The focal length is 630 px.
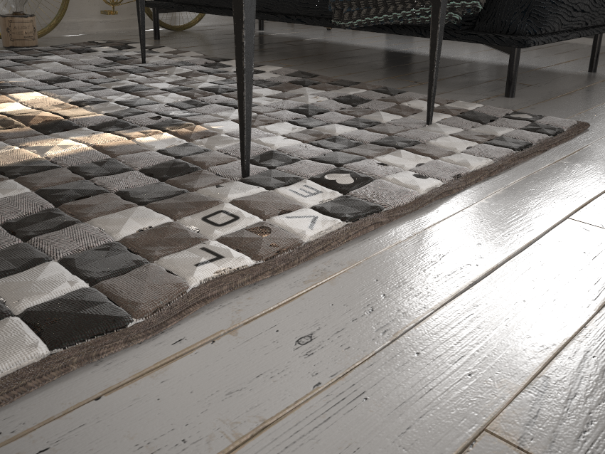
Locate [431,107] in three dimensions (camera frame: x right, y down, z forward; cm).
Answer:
(36, -33, 173)

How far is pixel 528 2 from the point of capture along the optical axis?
6.78ft

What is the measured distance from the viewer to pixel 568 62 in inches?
119

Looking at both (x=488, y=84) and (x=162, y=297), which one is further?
(x=488, y=84)

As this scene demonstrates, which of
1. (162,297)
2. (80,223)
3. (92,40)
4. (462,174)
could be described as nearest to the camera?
(162,297)

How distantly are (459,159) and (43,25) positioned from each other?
2.96 meters

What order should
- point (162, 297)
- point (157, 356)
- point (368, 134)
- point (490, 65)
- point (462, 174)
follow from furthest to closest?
1. point (490, 65)
2. point (368, 134)
3. point (462, 174)
4. point (162, 297)
5. point (157, 356)

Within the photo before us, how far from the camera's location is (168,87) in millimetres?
2152

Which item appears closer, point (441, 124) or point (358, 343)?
point (358, 343)

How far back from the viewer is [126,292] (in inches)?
32.7

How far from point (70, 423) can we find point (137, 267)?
29cm

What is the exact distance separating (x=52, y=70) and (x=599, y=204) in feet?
6.69

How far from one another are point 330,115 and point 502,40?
2.40 ft

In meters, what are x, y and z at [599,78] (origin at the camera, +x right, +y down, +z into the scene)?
(1.24, -0.62, 2.58)

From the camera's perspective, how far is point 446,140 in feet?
5.18

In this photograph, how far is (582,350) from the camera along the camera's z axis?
2.57ft

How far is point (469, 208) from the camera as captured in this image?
3.96 ft

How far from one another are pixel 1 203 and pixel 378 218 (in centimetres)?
66

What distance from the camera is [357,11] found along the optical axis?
2.39 metres

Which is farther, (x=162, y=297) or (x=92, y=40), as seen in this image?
(x=92, y=40)

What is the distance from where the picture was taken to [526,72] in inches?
107

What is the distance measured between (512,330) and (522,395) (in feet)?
0.43

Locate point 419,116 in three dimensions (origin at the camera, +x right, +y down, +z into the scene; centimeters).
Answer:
(34, -33, 184)
